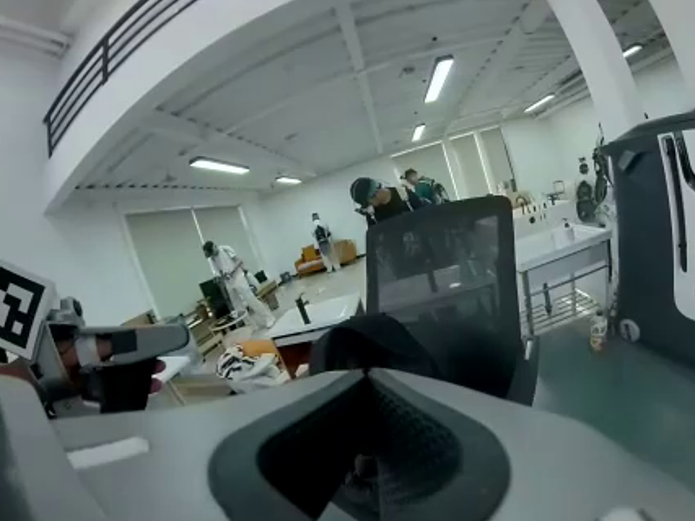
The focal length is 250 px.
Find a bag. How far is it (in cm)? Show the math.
Location: (378, 342)
Edges: (316, 342), (422, 345)
Apparent size = sqrt((422 - 316)^2 + (345 - 342)^2) = 106 px
Physical size ≈ 20.6 cm
Distance from the camera = focal length * physical size / apparent size = 250 * 20.6 / 106 = 48.6 cm
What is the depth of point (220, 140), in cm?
283.9
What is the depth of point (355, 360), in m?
0.437
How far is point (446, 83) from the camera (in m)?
3.306
